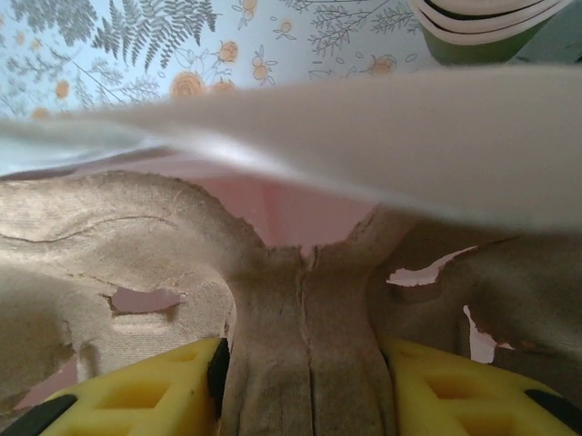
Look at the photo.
Operator: is pixel x=330, y=338 behind the pulp tray located at x=118, y=236 depth-wise
Robot: nope
Operator: So how far is pixel x=348, y=24 from the pulp tray located at x=118, y=236? Report lengths in inches.
Robot: around 10.2 in
Operator: How far apart, point to point, are pixel x=279, y=418 and pixel x=152, y=274? Report lengths in inches.
Robot: around 2.5 in
